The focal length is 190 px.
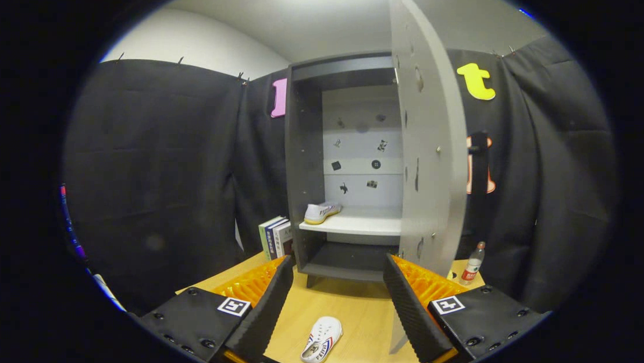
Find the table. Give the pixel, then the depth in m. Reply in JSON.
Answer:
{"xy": [359, 310], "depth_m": 0.473}

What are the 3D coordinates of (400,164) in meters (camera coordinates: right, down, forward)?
(0.319, -0.083, 0.729)

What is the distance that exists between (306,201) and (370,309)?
479 millimetres

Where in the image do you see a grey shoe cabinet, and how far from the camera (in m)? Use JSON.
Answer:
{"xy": [305, 158], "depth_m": 0.663}

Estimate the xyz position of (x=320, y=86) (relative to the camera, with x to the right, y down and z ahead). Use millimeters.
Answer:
(-17, -446, 695)

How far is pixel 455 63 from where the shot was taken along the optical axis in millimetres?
646

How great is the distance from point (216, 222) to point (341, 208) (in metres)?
0.779

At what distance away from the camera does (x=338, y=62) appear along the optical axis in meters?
0.537

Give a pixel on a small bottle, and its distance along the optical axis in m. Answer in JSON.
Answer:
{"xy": [472, 264], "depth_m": 0.459}

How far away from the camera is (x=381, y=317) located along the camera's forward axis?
0.417 meters

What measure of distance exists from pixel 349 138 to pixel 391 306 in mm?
765

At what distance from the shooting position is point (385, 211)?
2.306ft

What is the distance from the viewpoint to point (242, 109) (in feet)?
3.813

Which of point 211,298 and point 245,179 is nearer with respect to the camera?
point 211,298

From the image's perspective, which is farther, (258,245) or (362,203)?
(258,245)

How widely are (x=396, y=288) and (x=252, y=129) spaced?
1253mm

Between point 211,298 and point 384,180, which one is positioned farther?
point 384,180

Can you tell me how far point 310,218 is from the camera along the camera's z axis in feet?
1.984

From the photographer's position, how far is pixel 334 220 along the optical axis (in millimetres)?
652

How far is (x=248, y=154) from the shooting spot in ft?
3.691
